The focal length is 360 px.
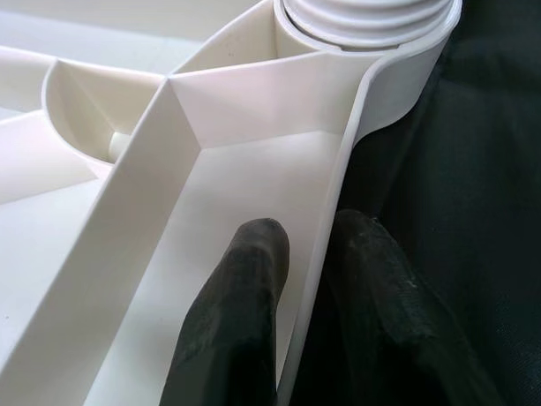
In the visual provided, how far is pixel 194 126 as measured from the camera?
0.490 ft

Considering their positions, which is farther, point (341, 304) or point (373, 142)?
point (373, 142)

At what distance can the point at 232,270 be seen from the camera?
0.069 m

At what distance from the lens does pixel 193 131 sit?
0.499ft

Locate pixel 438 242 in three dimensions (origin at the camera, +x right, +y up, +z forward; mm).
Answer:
(56, -13, 118)

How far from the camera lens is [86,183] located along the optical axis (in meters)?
0.155

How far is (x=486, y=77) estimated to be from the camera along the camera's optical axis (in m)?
0.150

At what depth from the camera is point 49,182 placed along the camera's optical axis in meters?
0.154

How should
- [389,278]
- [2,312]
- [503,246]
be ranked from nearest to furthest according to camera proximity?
[389,278] < [503,246] < [2,312]

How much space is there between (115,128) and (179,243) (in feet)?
0.207

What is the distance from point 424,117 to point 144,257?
120mm

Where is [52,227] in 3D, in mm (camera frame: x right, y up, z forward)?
(-90, -10, 151)

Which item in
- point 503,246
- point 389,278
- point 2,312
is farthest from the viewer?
point 2,312

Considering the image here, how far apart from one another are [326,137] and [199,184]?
0.179ft

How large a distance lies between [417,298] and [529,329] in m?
0.066

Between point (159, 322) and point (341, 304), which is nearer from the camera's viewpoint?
point (341, 304)

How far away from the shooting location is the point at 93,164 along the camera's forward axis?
135 mm

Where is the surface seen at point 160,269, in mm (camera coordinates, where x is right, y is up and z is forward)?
(-38, -23, 125)

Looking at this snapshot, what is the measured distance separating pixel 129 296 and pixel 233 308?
7.4 centimetres

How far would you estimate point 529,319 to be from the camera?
0.102 m

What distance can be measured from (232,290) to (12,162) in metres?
0.129

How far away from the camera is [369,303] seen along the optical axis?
63mm
